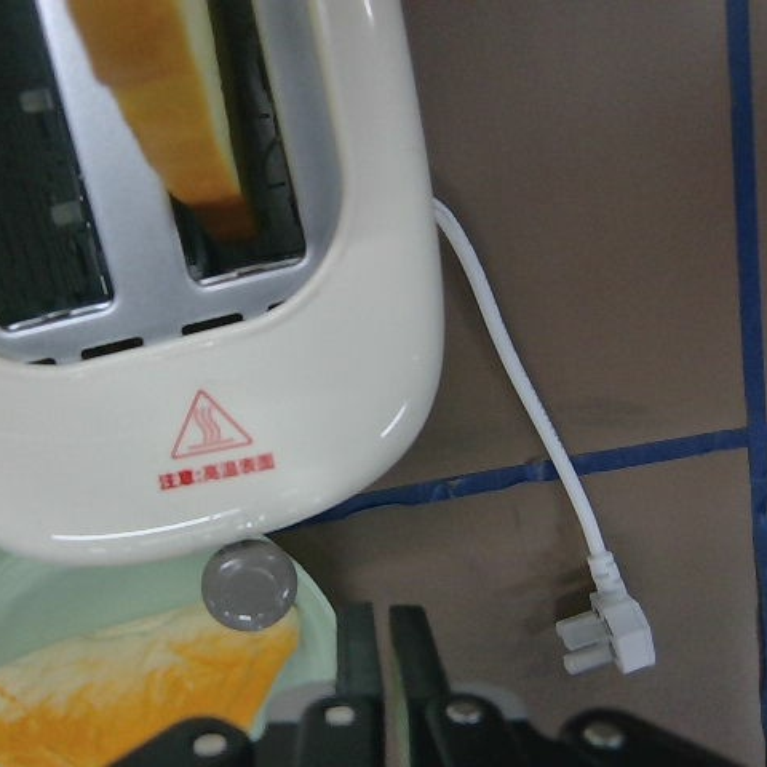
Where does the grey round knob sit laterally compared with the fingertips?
left 32 millimetres
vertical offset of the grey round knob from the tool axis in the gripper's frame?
up 4 millimetres
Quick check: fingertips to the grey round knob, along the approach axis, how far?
32 millimetres
